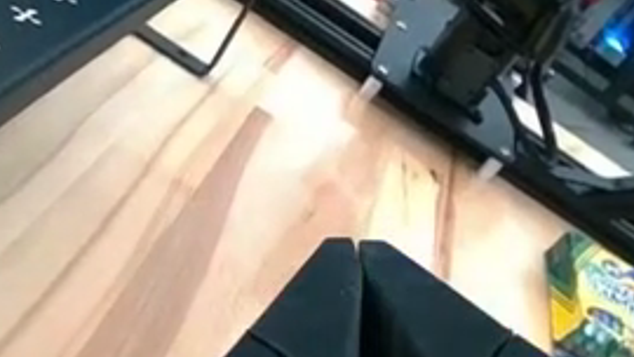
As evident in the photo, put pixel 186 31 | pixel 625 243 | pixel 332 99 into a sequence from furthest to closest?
pixel 625 243 → pixel 332 99 → pixel 186 31

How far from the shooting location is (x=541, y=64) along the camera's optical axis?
0.54 metres

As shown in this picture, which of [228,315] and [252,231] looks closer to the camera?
[228,315]

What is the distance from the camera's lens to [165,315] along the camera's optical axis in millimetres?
307

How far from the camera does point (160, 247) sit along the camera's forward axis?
33.3cm

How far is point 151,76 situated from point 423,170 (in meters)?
0.20

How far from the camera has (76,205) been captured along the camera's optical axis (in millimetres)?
323

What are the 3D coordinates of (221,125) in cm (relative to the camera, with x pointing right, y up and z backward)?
(-5.4, 3.0, -42.9)

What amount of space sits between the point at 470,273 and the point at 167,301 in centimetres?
21.0

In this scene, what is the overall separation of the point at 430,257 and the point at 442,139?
0.488ft

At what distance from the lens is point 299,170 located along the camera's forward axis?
17.25 inches

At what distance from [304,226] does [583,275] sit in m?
0.19

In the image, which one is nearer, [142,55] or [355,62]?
[142,55]

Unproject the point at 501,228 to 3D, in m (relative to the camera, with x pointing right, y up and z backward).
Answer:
(0.124, -0.034, -0.521)

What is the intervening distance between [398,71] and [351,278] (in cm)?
48.2

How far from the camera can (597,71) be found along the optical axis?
3814 millimetres

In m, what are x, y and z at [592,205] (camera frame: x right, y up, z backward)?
(0.207, -0.020, -0.579)

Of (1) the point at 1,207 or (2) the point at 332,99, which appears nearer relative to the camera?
(1) the point at 1,207

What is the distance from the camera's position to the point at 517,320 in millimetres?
447

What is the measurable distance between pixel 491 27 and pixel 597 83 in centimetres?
351.5

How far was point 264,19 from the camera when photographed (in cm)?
56.0

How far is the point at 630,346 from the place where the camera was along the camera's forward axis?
44.5 cm

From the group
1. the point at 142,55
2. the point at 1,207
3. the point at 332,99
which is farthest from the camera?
the point at 332,99
